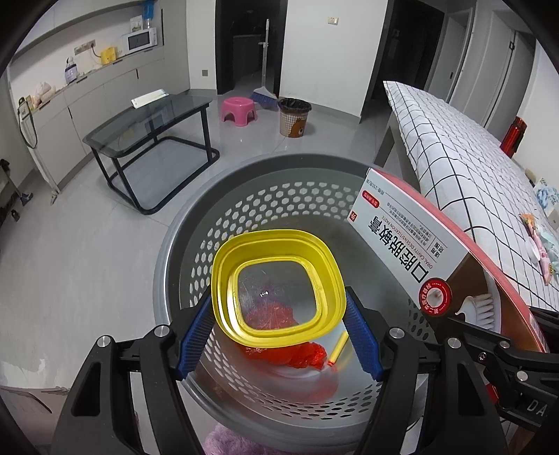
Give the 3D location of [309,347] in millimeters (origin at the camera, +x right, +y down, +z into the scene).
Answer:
(45, 175, 298)

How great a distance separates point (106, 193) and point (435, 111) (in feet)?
6.083

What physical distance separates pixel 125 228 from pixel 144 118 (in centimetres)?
64.4

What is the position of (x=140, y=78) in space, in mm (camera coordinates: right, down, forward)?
(-1472, -1637, 1448)

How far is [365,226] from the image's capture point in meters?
0.165

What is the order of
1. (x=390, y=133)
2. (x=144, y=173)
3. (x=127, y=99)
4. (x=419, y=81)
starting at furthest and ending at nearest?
1. (x=419, y=81)
2. (x=127, y=99)
3. (x=144, y=173)
4. (x=390, y=133)

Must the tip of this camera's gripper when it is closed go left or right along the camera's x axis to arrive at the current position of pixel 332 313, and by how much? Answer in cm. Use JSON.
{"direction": "right", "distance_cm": 2.9}

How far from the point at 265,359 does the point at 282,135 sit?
1.679 meters

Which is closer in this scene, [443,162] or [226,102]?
[443,162]

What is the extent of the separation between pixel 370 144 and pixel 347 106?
611 millimetres

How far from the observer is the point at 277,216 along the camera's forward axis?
271 mm

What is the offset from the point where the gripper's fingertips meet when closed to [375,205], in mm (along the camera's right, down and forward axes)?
(75, -57, 25)

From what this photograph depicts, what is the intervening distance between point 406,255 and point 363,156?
5.468ft

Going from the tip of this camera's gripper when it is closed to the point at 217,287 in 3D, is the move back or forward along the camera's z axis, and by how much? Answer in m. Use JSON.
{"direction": "back", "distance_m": 0.020}

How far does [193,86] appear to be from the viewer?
2.221 metres

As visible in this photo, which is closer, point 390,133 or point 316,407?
point 316,407

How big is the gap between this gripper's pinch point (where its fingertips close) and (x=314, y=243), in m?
0.037

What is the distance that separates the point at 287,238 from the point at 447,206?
0.688 ft

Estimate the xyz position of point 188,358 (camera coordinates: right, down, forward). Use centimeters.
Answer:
(-3.5, 4.8, 6.7)

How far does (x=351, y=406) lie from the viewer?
127mm

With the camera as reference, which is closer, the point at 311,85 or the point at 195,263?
the point at 195,263

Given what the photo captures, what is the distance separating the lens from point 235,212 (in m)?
0.223

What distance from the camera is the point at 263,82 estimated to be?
67.70 inches

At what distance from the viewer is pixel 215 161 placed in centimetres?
136.9

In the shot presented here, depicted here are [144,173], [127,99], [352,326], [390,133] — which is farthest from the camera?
[127,99]

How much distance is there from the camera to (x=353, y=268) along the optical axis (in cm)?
30.8

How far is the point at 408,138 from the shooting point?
1.143 ft
